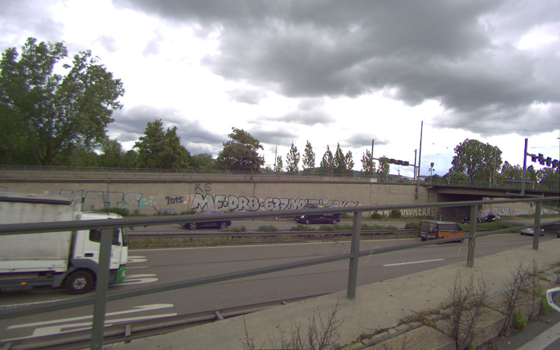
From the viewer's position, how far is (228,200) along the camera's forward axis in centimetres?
3521

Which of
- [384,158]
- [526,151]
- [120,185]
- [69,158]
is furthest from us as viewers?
[384,158]

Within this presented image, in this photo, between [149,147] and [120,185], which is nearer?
[120,185]

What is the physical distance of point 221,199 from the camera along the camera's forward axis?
34.7 m

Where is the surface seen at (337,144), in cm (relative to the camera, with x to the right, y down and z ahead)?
(1325, -737, 6836)

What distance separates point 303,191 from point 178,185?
1733cm

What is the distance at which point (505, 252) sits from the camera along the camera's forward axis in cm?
2288

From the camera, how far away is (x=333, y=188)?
146 ft

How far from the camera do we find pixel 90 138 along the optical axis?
4276 centimetres

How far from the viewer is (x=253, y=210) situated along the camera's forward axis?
122ft

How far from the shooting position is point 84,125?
35077 mm

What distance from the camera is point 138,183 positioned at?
98.8ft

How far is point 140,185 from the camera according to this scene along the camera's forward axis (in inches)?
1190

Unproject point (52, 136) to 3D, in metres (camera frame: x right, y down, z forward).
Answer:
(-34.02, -5.86, 42.58)

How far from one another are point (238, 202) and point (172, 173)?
9.91 metres

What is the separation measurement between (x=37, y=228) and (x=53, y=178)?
799 inches

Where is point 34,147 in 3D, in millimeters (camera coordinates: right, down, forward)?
(-32626, -3754, 37825)

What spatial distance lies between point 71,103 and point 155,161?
15.0m

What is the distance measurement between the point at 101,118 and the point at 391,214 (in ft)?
156

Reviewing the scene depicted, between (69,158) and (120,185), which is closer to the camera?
(120,185)

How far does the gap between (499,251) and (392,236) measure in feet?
26.6

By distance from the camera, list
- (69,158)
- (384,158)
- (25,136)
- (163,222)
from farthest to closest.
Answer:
(384,158)
(69,158)
(25,136)
(163,222)
